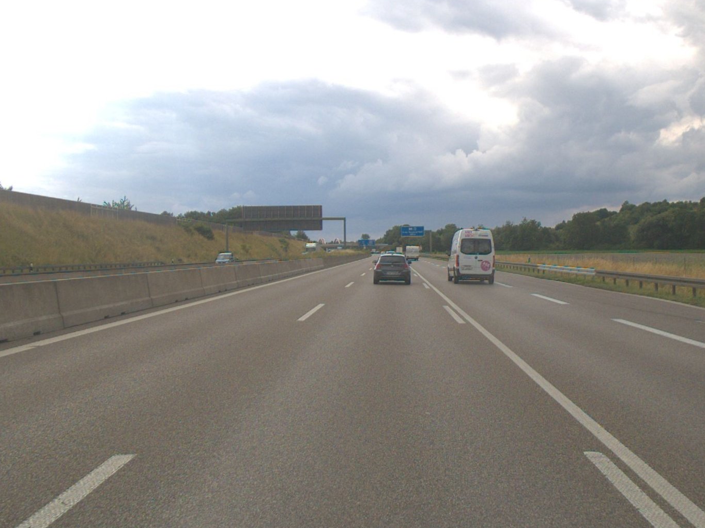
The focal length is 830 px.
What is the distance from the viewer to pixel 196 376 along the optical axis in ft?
35.1

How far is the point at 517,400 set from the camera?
8920 millimetres

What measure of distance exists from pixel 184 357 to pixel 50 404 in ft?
12.5

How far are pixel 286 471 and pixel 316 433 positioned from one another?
3.95ft

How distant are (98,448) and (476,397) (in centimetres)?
413

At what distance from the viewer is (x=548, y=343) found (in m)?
14.9

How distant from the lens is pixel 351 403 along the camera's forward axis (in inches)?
347

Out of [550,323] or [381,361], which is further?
[550,323]

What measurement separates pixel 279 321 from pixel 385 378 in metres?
9.04

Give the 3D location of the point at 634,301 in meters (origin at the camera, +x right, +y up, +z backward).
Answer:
(9.43, -1.20, -27.32)

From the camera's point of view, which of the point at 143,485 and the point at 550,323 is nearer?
the point at 143,485

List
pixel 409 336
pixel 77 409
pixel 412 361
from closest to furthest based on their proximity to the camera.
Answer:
pixel 77 409, pixel 412 361, pixel 409 336

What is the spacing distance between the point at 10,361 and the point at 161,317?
319 inches

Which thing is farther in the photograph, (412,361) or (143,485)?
(412,361)

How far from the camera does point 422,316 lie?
835 inches

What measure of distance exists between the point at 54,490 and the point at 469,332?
1202 cm

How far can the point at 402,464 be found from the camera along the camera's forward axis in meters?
6.29

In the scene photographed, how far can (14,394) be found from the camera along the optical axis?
373 inches

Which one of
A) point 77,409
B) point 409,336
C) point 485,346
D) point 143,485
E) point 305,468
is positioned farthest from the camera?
point 409,336

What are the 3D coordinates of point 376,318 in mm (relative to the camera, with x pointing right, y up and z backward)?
(576, -1252, -20030)

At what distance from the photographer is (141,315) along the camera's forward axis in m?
20.9

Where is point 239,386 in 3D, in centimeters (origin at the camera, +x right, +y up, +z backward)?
(-131, -136, -986)

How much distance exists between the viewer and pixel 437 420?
26.0 feet
